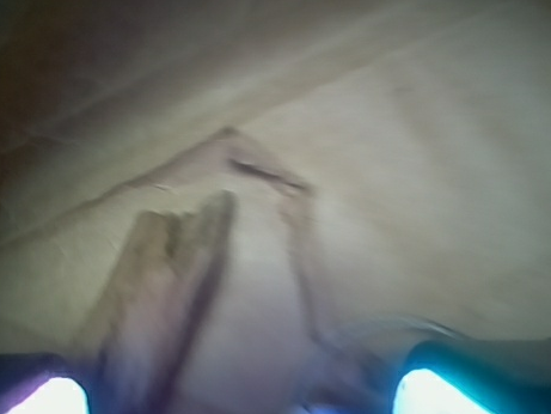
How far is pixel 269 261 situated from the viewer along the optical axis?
9.3 cm

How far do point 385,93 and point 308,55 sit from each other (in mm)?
21

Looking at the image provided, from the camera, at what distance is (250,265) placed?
9.2cm

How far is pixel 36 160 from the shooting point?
0.090 metres

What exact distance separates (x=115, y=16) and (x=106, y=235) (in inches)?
1.93

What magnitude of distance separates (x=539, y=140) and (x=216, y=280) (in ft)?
0.281

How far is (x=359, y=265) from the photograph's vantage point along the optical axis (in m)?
0.093

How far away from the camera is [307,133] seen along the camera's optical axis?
98 millimetres

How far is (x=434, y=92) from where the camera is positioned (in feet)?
0.333

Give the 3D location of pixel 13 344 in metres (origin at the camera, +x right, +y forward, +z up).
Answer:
(-0.064, 0.086, -0.033)

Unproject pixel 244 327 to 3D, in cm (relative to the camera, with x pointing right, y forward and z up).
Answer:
(-0.7, 9.0, -2.8)

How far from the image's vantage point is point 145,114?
0.308 ft

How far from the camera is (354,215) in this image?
0.095m

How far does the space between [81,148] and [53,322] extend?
4.3cm

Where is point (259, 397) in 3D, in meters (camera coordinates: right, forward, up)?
(-0.003, 0.087, -0.043)

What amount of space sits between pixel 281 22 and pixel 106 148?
0.170ft

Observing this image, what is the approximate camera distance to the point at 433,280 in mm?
94

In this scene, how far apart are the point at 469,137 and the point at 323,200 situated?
0.127ft
